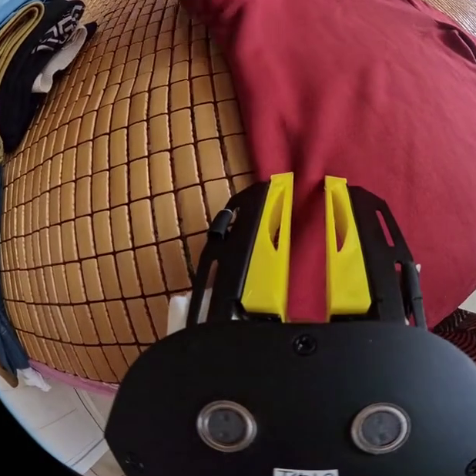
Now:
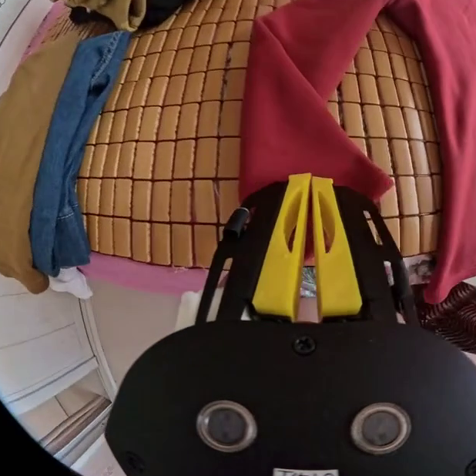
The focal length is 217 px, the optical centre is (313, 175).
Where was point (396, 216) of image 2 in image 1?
hidden
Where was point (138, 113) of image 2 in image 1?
[15, 242]
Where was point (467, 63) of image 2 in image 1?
[325, 67]
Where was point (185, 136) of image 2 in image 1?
[38, 263]
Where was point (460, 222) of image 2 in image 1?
hidden
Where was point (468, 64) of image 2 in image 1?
[326, 68]
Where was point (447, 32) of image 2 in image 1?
[294, 36]
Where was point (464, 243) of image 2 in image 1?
hidden
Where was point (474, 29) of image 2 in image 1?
[349, 16]
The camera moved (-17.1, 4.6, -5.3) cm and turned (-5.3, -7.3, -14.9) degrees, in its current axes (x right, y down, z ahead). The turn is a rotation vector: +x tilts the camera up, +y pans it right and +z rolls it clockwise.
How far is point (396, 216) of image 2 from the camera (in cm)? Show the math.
In image 1: hidden, so can't triangulate
Estimated depth ~ 20.3 cm
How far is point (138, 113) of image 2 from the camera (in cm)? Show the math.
In image 1: (15, 242)
Lens distortion: too large to triangulate
Estimated depth ~ 19.2 cm
